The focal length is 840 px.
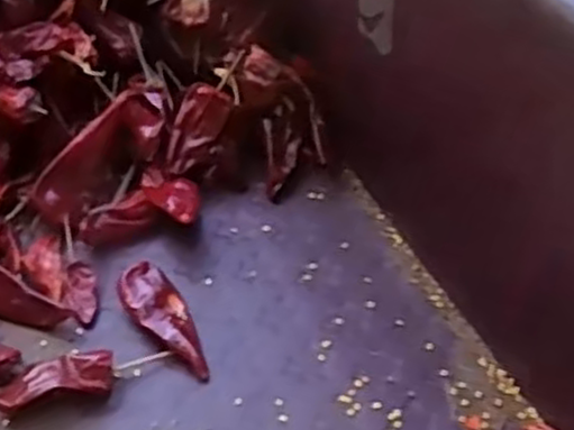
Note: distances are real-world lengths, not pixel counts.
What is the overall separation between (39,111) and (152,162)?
79mm

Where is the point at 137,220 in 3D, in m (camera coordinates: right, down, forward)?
(-0.098, 0.004, 0.535)

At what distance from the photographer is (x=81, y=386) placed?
0.444 metres

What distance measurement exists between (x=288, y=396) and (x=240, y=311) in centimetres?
6.5

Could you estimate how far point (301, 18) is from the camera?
588mm

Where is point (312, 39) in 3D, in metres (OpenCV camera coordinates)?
(0.016, -0.119, 0.580)

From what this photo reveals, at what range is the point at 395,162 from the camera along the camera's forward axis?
542 millimetres

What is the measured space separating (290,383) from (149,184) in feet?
0.568

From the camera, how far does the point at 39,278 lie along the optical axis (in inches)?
19.69

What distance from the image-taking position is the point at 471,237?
0.488 metres

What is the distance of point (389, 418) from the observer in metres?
0.448

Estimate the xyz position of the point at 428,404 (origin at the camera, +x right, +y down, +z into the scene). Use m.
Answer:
(0.074, 0.102, 0.452)

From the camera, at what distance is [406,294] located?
50.5cm

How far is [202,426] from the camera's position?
443mm

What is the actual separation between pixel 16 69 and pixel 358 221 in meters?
0.244

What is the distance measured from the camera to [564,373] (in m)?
0.428
